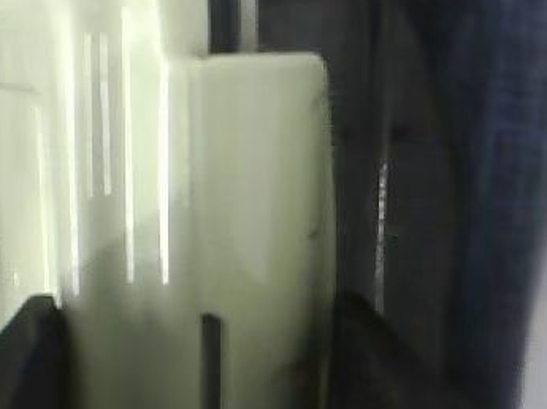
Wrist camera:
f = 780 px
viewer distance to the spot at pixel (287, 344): 0.096 m
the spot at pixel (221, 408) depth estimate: 0.095 m
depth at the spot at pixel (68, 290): 0.102 m
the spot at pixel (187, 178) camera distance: 0.087 m
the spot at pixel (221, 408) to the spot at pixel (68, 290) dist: 0.026 m
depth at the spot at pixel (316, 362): 0.102 m
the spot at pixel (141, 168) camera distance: 0.090 m
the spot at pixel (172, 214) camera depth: 0.089 m
